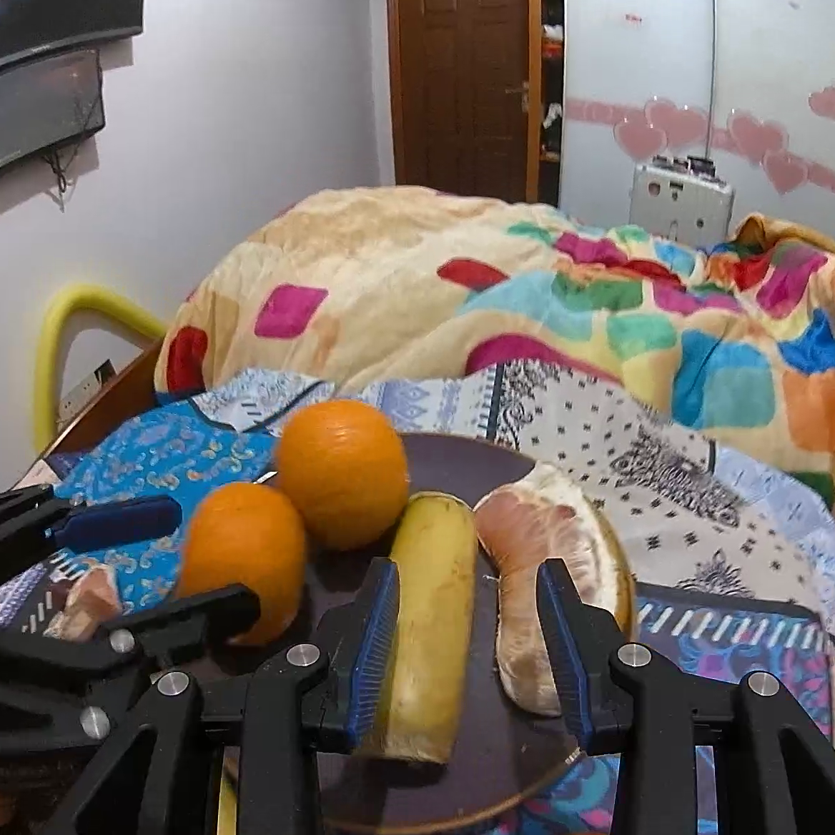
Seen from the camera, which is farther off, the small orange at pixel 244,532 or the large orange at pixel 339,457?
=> large orange
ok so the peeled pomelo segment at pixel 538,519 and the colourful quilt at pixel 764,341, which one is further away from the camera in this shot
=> colourful quilt
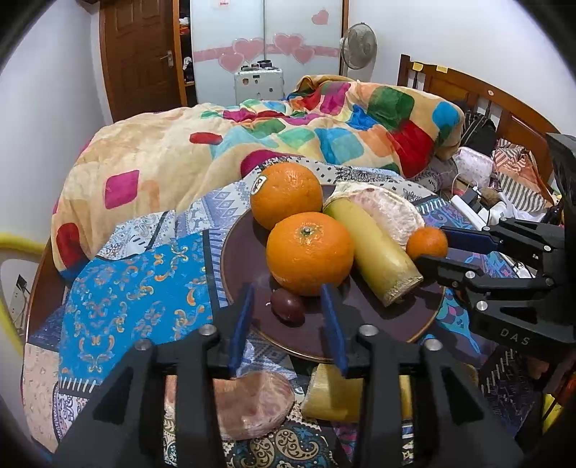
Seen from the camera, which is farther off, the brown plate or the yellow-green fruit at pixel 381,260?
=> brown plate
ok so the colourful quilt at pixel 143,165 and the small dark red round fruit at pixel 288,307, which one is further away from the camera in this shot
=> colourful quilt
